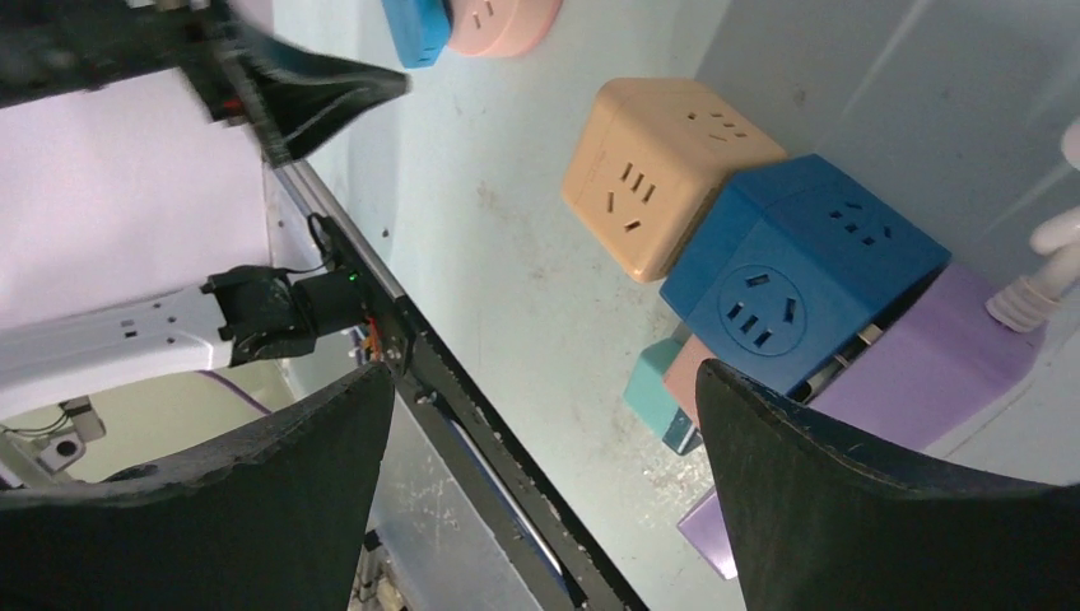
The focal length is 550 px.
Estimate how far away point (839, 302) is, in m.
0.158
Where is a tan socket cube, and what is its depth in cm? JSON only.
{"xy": [669, 140], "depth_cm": 18.5}
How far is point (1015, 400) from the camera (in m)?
0.183
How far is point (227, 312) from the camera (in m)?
0.479
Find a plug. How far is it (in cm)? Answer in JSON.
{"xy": [501, 26], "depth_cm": 27.5}
